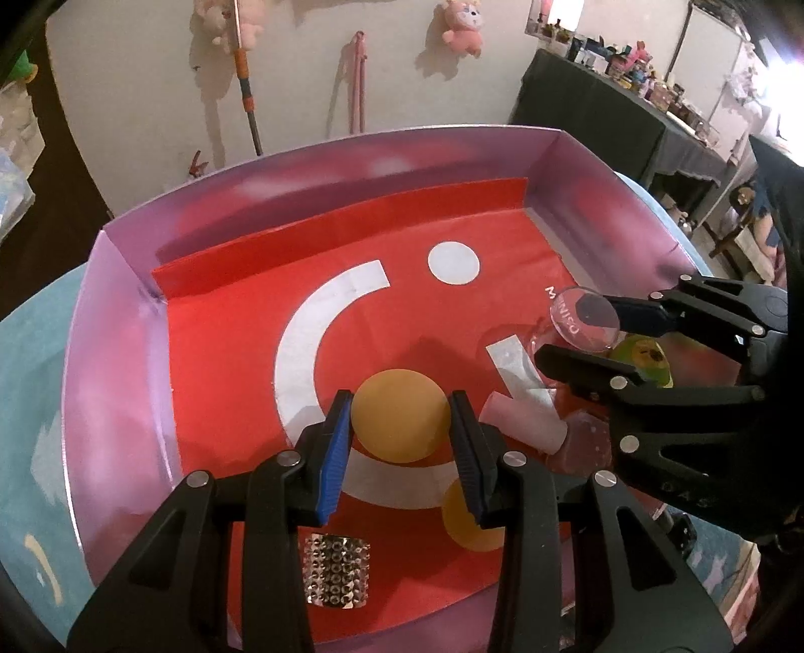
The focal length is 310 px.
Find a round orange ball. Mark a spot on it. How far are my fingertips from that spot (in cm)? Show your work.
Where the fingertips would meet: at (399, 401), depth ~ 13.1 cm
Round orange ball: at (399, 415), depth ~ 11.0 cm
Ahead = object depth - fingertip depth = 11.0 - 13.1 = -2.1 cm
Right of the fingertips ~ 0.0 cm
Down from the fingertips ~ 0.0 cm
Distance = sqrt(ahead**2 + right**2 + down**2) = sqrt((-2.1)**2 + 0.0**2 + 0.0**2) = 2.1 cm
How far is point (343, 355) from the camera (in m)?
0.152
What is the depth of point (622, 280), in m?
0.181
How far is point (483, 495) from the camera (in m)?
0.065
